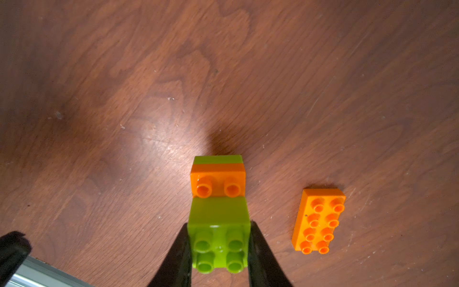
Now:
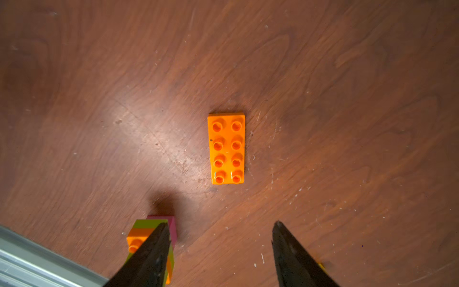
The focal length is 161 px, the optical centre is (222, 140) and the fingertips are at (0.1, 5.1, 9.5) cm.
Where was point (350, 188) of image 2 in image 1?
[423, 252]
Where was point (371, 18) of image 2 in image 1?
out of view
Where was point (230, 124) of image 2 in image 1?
[332, 206]
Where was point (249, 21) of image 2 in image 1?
[368, 112]
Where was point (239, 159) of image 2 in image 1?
[332, 234]
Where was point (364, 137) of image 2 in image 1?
[450, 211]
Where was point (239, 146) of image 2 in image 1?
[335, 224]
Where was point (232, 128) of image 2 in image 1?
[334, 210]
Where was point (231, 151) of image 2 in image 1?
[327, 227]
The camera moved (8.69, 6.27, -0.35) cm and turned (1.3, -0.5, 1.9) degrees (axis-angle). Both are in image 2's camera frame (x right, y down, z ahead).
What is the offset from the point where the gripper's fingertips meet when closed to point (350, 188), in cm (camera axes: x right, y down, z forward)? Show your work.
Same point in image 1: (423, 252)
Lens distortion: small
Corrected for the turn = (423, 252) rotated by (-1.3, 0.5, -1.9) degrees = (434, 252)
Shift in x = 434 - 350 = 84 px
Pixels from centre = 434 - 222 = 212 px
Depth = (focal length * move right - pixels from centre * move ahead) / shift = (161 * 8.69 - 212 * (-0.35)) / 84 = (1399.09 - (-74.2)) / 84 = 1473.29 / 84 = 17.5 cm
Right of the camera ≈ 14.0 cm
Down from the camera ≈ 4.8 cm
Offset = (right, down, depth) - fingertips = (14.0, 4.8, 17.5) - (0.1, 5.1, 9.5) = (13.9, -0.3, 8.0) cm
Between the fingers? no
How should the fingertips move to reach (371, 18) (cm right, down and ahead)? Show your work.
Same point in image 1: out of view, so can't triangulate
Depth ≈ 12.1 cm
Right of the camera ≈ 11.3 cm
Down from the camera ≈ -8.6 cm
Offset = (right, down, depth) - fingertips = (11.3, -8.6, 12.1) - (0.1, 5.1, 9.5) = (11.2, -13.7, 2.6) cm
Between the fingers? no
